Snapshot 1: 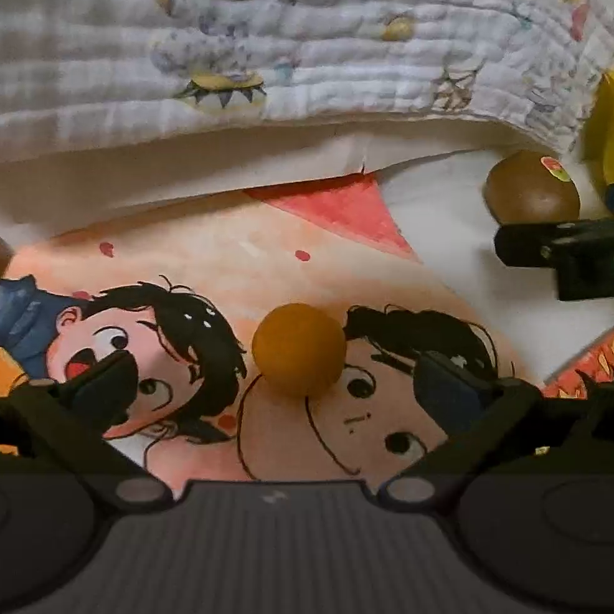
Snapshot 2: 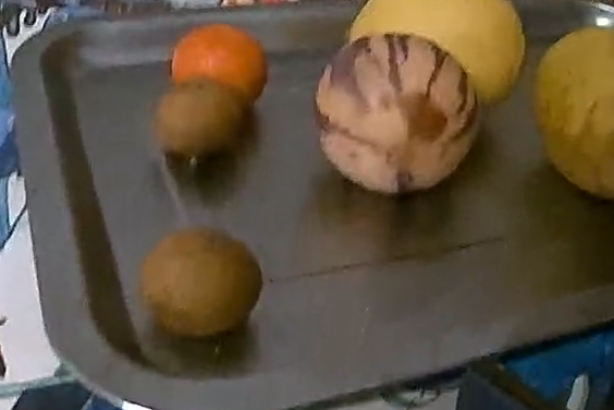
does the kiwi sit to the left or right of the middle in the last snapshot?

Left.

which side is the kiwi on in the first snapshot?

Right.

